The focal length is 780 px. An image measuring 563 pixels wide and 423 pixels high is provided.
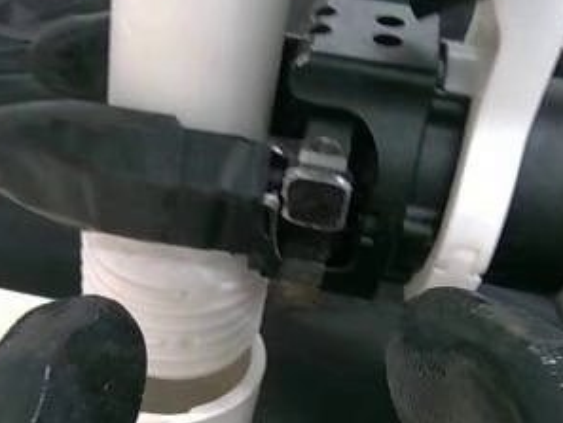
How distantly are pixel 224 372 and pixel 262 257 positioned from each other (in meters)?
0.062

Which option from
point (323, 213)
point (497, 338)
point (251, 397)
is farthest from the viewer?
point (251, 397)

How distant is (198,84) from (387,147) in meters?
0.041

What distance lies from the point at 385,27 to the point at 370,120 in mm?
26

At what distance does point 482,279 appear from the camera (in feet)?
0.592

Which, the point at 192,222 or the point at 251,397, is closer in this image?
the point at 192,222

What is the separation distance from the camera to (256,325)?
21.6 cm

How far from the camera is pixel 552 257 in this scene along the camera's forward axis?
0.565 ft

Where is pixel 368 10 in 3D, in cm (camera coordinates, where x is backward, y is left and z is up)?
(-17.8, -1.9, 4.4)

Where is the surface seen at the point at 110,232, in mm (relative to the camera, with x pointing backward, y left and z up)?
(-164, 37, -5)

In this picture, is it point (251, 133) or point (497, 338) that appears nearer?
point (497, 338)

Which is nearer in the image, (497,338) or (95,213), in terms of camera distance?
(497,338)

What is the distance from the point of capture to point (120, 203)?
6.21 inches

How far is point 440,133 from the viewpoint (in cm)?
15.6

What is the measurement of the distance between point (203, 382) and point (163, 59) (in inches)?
3.64

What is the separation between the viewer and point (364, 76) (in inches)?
6.17

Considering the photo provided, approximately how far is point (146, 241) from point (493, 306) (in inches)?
3.91

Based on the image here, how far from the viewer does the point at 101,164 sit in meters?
0.155

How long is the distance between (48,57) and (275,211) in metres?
0.078

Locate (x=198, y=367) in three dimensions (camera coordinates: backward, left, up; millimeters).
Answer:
(-205, 23, -42)

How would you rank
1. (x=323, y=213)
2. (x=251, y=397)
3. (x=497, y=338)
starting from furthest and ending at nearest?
(x=251, y=397) → (x=323, y=213) → (x=497, y=338)

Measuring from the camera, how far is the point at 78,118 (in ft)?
0.515

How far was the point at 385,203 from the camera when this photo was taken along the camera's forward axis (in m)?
0.158
